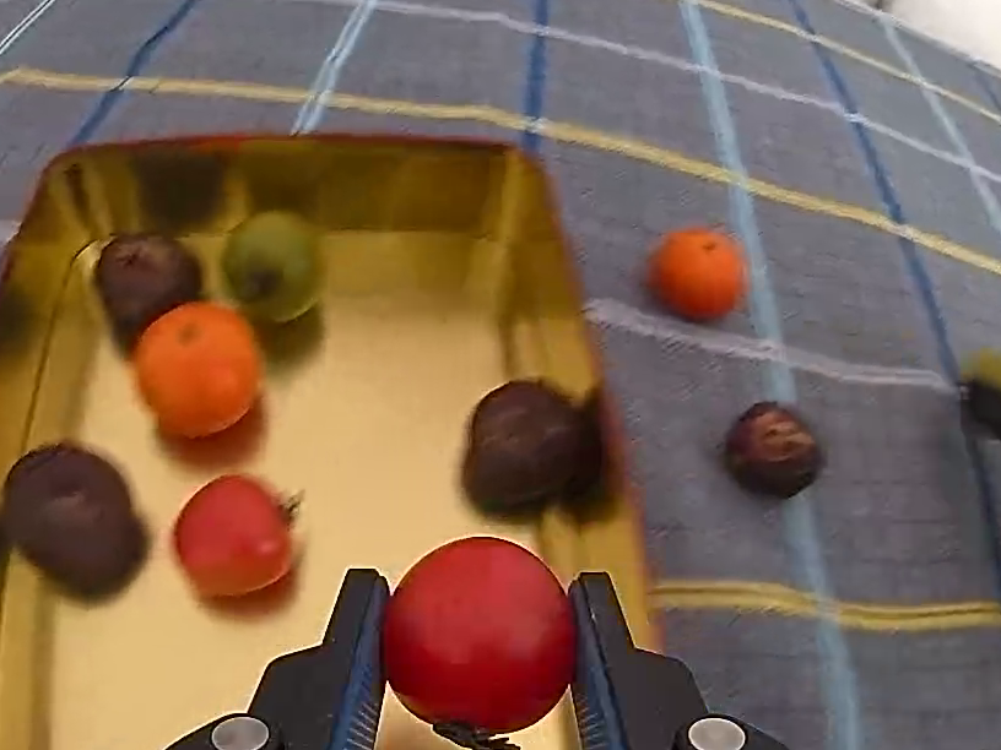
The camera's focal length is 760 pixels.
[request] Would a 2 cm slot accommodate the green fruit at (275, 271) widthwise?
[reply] No
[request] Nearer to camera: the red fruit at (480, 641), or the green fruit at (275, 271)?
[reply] The red fruit
